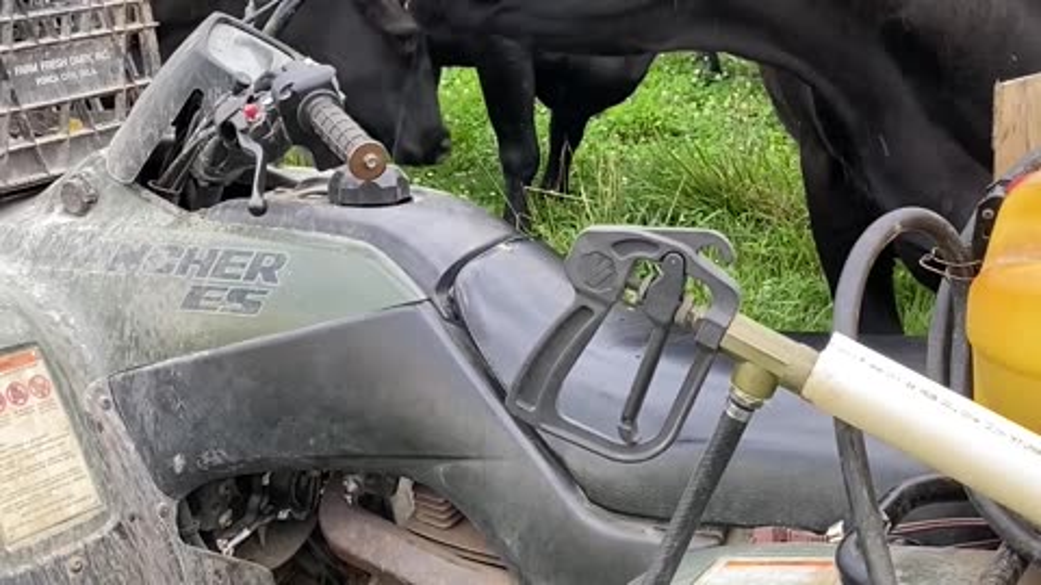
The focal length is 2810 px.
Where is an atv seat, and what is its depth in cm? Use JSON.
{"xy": [601, 386], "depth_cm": 244.3}
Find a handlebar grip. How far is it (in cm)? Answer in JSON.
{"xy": [345, 137], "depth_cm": 253.0}
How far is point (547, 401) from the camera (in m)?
2.30
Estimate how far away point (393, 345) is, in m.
2.46
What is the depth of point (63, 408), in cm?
255.8
